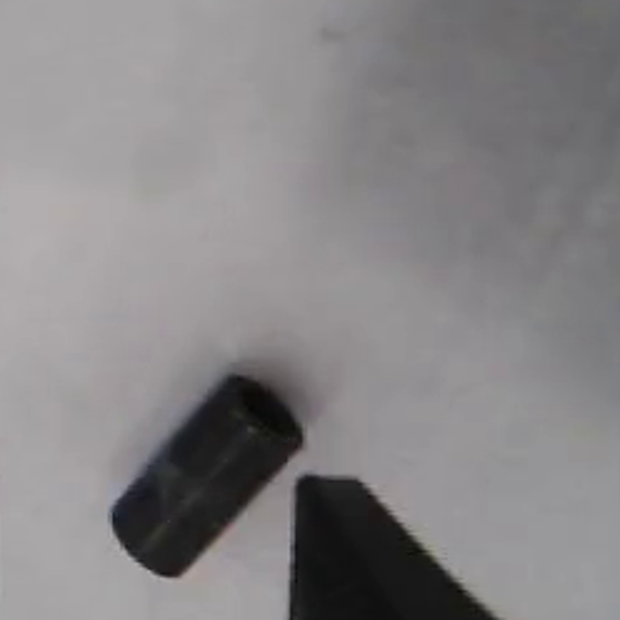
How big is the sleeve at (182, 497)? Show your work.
Physical size ~ 3.9 cm
Endpoints: (131, 553), (278, 396)
Apparent size = sqrt((278 - 131)**2 + (553 - 396)**2) = 215 px
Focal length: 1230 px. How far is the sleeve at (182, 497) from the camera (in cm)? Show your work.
Distance from the camera = focal length * physical size / apparent size = 1230 * 3.9 / 215 = 22.3 cm
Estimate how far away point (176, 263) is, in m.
0.225
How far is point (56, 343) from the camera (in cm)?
23.3
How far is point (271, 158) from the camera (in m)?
0.217
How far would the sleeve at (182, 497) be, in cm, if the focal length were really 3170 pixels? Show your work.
Distance from the camera = focal length * physical size / apparent size = 3170 * 3.9 / 215 = 57.5 cm
